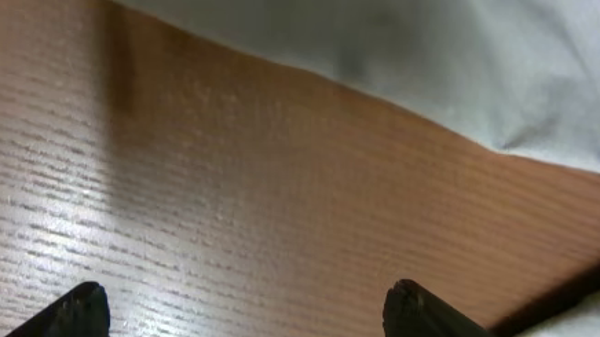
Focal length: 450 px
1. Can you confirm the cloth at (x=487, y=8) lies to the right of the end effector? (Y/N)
Y
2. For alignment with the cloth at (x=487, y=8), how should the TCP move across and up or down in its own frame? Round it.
Right: 8 centimetres, up: 5 centimetres
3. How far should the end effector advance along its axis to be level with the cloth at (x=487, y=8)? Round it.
About 8 centimetres
